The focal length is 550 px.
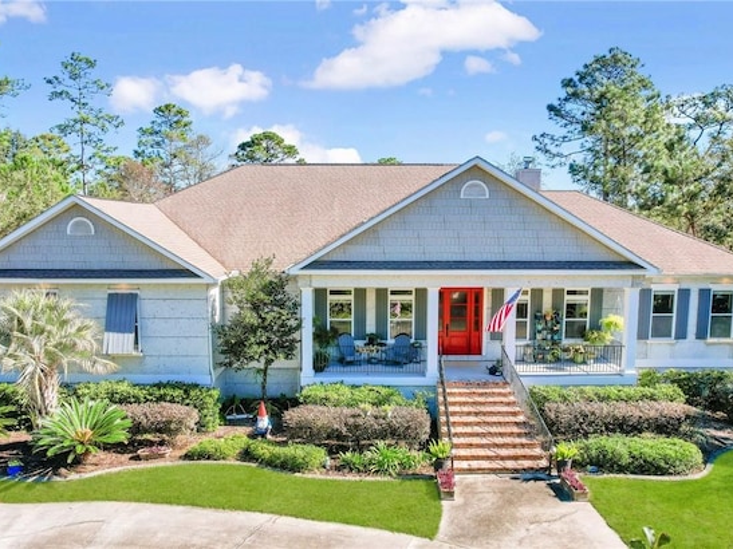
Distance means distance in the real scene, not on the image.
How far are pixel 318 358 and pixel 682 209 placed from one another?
25.8 metres

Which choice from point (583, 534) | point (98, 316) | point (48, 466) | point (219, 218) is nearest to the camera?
point (583, 534)

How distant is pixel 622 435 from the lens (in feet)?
46.2

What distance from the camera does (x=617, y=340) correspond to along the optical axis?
1874 cm

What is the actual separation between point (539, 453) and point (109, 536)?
9.62m

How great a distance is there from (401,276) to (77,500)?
993 centimetres

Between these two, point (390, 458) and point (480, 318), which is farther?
point (480, 318)

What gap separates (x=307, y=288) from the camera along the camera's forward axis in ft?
54.6

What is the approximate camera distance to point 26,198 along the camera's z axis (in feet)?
102

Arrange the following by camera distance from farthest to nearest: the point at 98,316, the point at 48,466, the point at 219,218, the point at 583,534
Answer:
the point at 219,218 > the point at 98,316 > the point at 48,466 > the point at 583,534

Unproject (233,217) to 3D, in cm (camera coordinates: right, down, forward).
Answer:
(-498, -213, 2031)

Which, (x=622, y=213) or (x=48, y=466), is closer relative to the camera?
(x=48, y=466)

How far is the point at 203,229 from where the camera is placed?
779 inches

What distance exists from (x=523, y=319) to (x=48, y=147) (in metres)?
44.8

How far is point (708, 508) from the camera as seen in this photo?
11.1 m

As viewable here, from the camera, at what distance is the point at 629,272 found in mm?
16540

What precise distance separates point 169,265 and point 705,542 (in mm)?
14367

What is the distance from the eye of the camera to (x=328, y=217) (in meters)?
20.5

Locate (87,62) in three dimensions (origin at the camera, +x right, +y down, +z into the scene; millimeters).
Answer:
(-24118, -18365, 46571)

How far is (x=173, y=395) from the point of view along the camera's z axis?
15152mm

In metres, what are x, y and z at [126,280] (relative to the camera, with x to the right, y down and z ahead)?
(-7.03, 0.18, 15.80)

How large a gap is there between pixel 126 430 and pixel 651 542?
12162 mm

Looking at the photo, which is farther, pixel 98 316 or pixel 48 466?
pixel 98 316
